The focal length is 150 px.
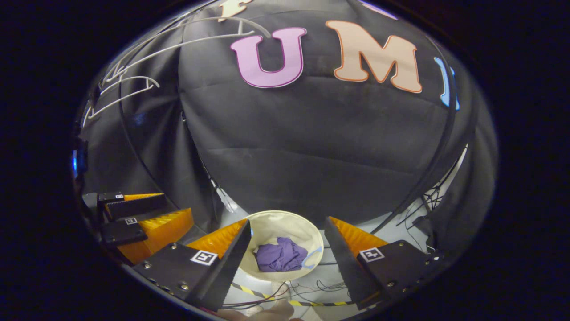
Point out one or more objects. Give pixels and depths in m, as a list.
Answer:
- hamper (271, 223): 0.620 m
- clothes (280, 255): 0.646 m

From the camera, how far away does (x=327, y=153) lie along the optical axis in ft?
1.797

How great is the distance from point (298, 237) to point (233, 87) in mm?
848

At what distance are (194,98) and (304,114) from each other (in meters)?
0.491

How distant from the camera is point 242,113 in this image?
1.652 feet

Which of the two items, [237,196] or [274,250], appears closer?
[274,250]

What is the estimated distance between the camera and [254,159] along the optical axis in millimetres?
637

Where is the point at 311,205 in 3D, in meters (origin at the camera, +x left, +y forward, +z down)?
(-0.141, 0.770, 0.269)

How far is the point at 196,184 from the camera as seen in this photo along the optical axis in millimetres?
693

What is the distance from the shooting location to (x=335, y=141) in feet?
1.660

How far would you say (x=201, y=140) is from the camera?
2.003 feet

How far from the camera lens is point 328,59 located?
12.40 inches

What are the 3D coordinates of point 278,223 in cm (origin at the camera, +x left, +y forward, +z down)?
(3.6, 61.3, 31.6)

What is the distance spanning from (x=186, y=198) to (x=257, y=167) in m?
0.472

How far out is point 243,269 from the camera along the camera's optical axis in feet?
1.421

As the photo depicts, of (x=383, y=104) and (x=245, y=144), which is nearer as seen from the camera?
(x=383, y=104)

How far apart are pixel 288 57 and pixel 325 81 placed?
0.157m

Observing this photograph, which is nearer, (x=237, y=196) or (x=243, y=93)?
(x=243, y=93)
